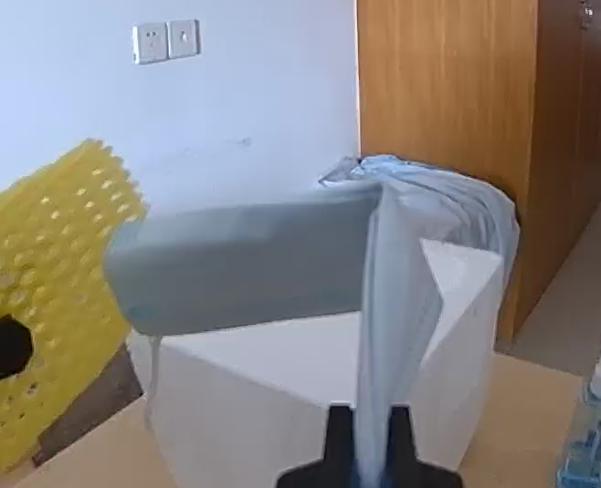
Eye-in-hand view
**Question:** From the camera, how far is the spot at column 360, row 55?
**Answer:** 1.756 meters

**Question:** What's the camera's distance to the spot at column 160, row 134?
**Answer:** 1.245 meters

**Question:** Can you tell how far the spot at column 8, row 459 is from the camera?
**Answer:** 0.166 meters

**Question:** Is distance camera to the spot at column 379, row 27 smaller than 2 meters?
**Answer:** yes

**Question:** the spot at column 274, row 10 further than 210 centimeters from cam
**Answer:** no

